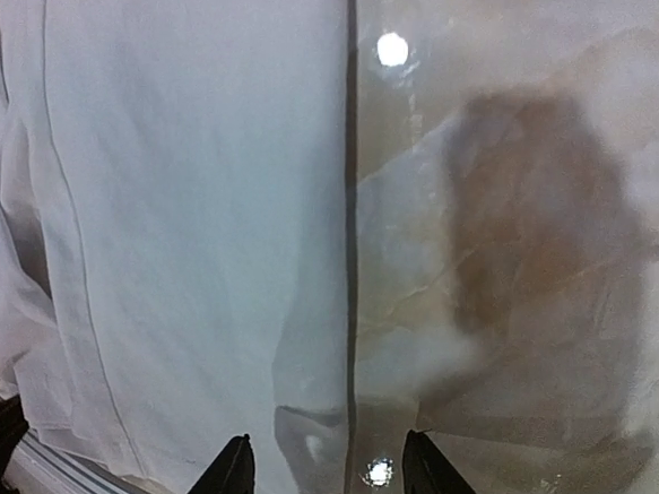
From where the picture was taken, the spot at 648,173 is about 6.2 centimeters away.
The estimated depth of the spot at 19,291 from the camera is 14.0 centimeters.
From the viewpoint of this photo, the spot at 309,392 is 10.8 centimeters away.
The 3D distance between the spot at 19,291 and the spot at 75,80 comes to 10.5 centimeters.
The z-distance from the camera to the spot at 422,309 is 8.9 centimeters.
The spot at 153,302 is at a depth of 11.7 centimeters.
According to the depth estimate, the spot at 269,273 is 9.9 centimeters from the camera.
